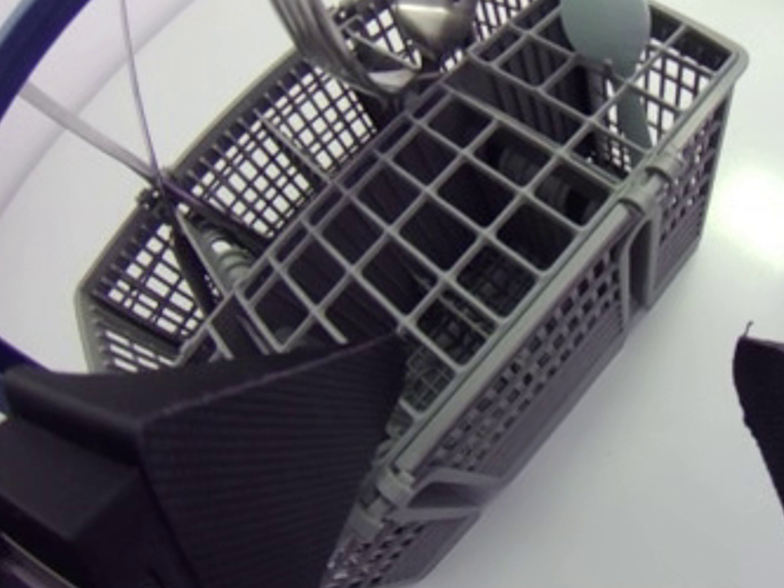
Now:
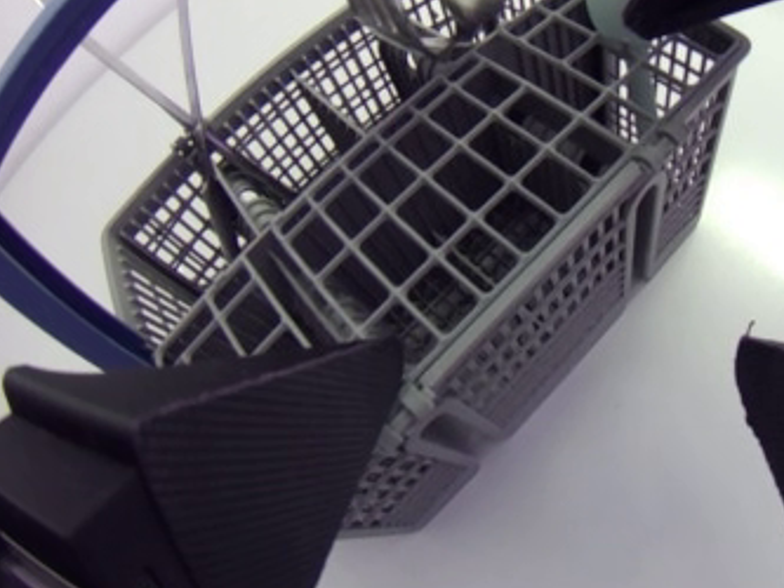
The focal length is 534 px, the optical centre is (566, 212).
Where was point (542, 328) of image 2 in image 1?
[520, 394]
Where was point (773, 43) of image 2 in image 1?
[774, 47]
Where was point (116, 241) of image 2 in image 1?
[89, 300]
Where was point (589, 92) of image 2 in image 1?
[571, 122]
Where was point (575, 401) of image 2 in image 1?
[568, 446]
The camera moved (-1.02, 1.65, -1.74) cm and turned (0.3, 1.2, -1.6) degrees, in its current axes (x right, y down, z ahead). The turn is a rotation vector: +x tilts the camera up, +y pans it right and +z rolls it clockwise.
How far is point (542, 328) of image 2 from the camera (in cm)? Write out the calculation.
Match in image 1: (520, 394)
Lens distortion: too large to triangulate
Depth ≈ 16.1 cm
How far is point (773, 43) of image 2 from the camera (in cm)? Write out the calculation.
Match in image 1: (774, 47)
Lens distortion: too large to triangulate
Depth ≈ 33.4 cm
